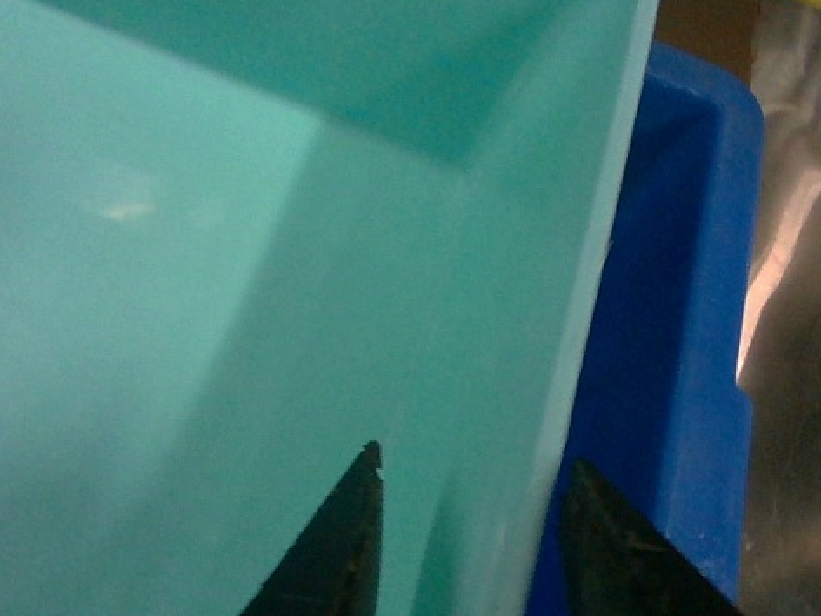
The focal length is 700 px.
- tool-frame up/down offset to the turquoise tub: 0.4 cm up
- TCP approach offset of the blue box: 6.8 cm
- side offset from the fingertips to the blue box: 5.6 cm right
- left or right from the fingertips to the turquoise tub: Left
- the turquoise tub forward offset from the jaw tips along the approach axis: 11.4 cm
